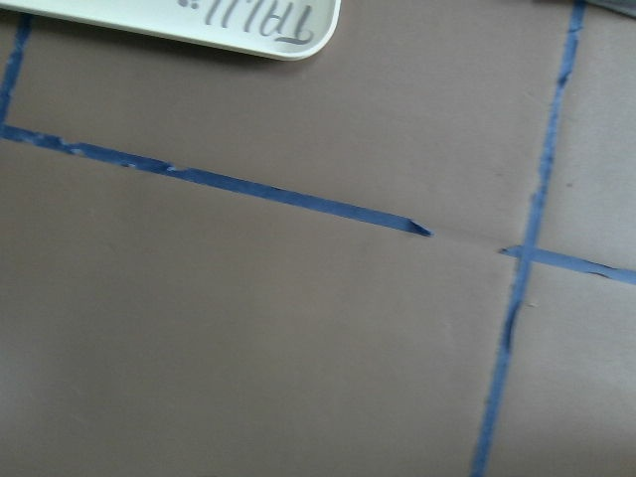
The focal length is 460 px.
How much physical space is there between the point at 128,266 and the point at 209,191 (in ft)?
0.25

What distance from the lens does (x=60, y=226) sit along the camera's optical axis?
0.32 meters

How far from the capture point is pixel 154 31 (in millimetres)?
324

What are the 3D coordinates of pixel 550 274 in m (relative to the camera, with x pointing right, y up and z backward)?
(0.171, -0.028, -0.341)

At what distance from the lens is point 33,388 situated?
315mm

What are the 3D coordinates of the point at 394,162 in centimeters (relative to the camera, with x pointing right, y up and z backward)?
(5.5, 5.5, -33.9)

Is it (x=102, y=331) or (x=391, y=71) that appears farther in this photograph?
(x=391, y=71)

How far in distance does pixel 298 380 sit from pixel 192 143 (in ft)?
0.61

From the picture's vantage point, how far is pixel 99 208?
325 mm

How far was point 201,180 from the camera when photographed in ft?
1.08

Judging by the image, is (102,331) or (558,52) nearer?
(102,331)

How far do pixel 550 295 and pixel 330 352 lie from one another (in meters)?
0.17

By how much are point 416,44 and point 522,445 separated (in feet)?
1.00

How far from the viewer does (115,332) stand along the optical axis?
0.32 meters

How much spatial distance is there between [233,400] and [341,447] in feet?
0.27

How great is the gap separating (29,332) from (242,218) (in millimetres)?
167

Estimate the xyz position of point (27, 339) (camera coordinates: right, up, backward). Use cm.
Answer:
(-20.2, -7.1, -31.7)

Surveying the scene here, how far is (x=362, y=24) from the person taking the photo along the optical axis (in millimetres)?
344

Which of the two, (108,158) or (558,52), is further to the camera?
(558,52)

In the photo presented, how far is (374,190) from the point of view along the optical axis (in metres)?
0.34

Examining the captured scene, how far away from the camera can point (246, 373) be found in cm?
32.4
